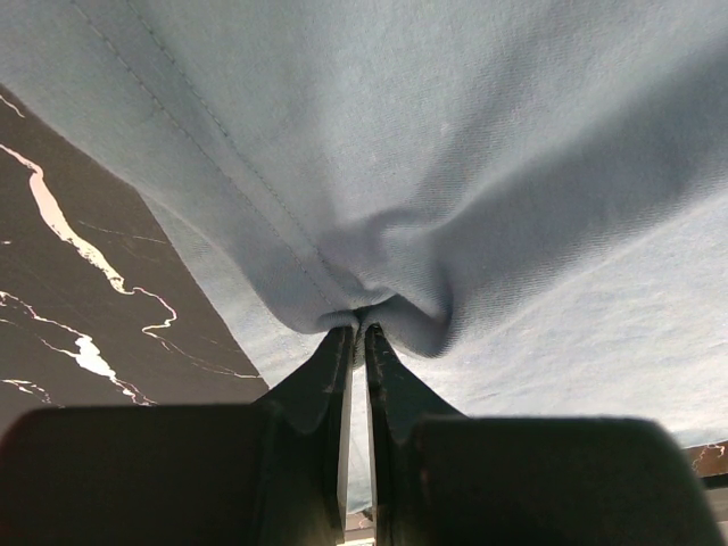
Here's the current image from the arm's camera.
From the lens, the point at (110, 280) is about 0.15 metres away.
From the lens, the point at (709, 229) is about 0.15 metres away.
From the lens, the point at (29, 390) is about 0.19 metres away.
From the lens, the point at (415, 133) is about 0.11 metres away.
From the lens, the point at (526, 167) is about 0.13 metres away.
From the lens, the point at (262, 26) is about 0.09 metres away.
